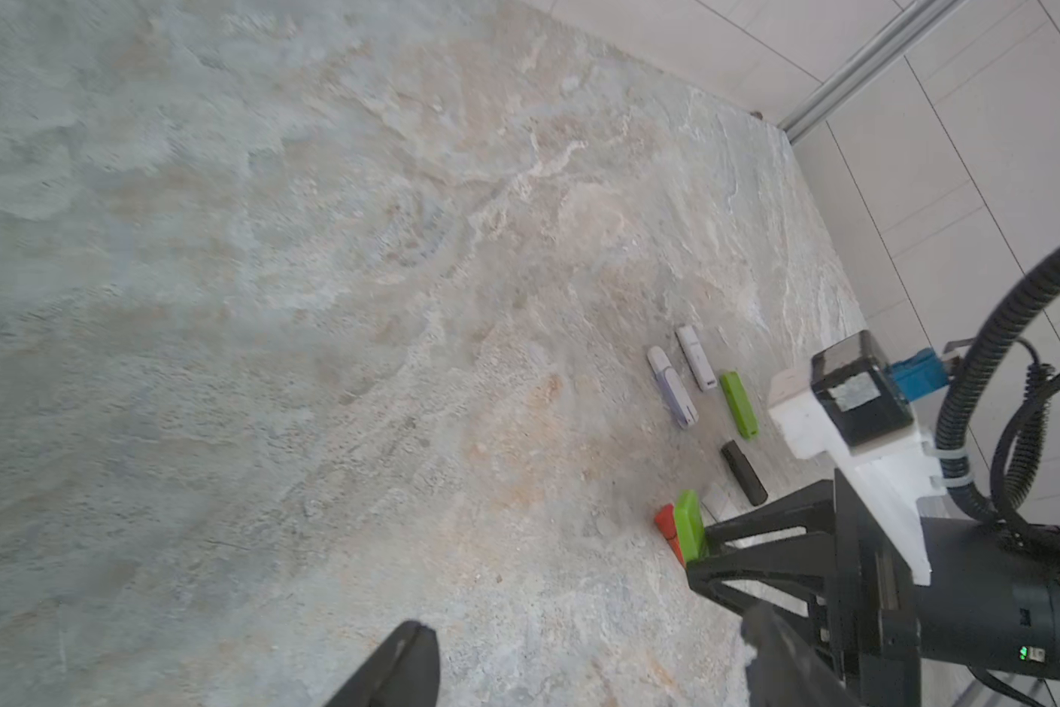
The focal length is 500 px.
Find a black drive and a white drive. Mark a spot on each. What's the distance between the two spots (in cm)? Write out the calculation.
Black drive: pixel (744, 474), depth ≈ 40.5 cm
White drive: pixel (697, 358), depth ≈ 42.8 cm
Difference in the image plane ≈ 9.3 cm
Depth difference = 42.8 − 40.5 = 2.3 cm
Straight-line distance = √(difference in the image plane² + depth difference²) = √(9.3² + 2.3²) = 9.6 cm
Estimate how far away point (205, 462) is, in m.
0.214
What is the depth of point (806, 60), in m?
0.688
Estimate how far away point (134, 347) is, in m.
0.215
